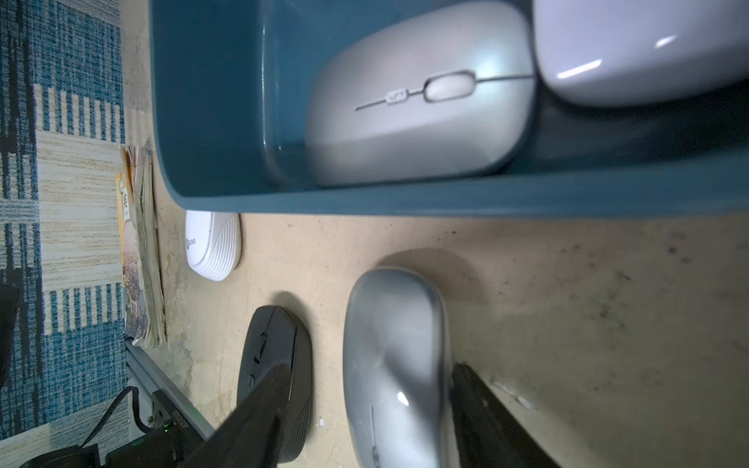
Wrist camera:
| L/R of the silver mouse near (422,100) w.r.t. gripper | Right |
| Euclidean distance to the white mouse near (212,229) from fingertips | 0.175 m |
| sideways alignment to the grey mouse near (396,338) | 0.009 m right |
| fingertip plane to the silver mouse near (422,100) | 0.038 m |
| Gripper-view vertical move to the silver mouse near (422,100) | Up |
